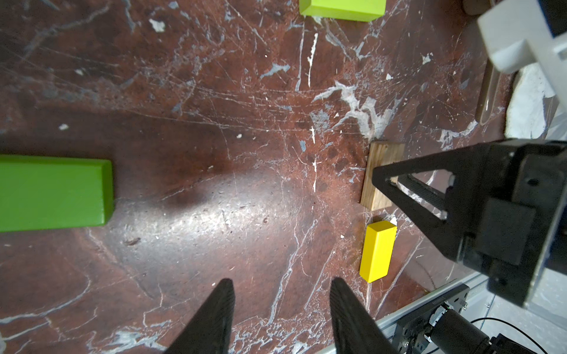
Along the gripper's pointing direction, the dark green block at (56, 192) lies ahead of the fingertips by 1.4 centimetres.
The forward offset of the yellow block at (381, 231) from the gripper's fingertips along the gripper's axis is 9.5 centimetres.
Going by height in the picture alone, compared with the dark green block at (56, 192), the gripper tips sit lower.
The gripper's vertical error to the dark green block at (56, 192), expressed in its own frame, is 4.2 centimetres up.
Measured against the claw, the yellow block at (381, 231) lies right.
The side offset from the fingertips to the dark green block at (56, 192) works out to 10.1 centimetres left.
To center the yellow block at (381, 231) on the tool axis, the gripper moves 10.1 centimetres right and 5.1 centimetres down.
